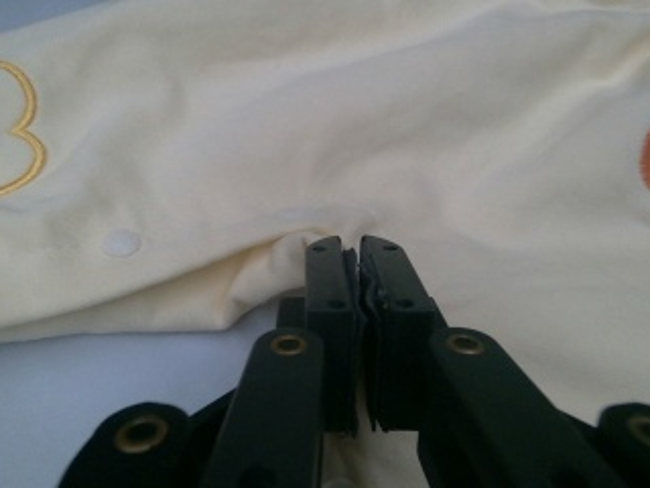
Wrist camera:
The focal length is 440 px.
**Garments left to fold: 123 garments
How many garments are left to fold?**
There are 123 garments left to fold.

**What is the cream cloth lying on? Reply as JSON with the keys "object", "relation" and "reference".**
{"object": "cream cloth", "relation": "on", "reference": "pale bluish-white surface"}

**Depth comparison between the point located at (391, 123) and the surface at (31, 145): which is farther?**
Ranking the point located at (391, 123) and the surface at (31, 145) by depth, the farther comes out as the point located at (391, 123).

**What's the range from the camera to the surface at (143, 108)? Round it.**
Looking through the camera, the surface at (143, 108) is about 12 centimeters away.

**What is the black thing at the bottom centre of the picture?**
It is a black two-fingered gripper.

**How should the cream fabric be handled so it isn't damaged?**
Pinch it gently by a fold and lift it slowly so that the cloth doesn't stretch or tear.

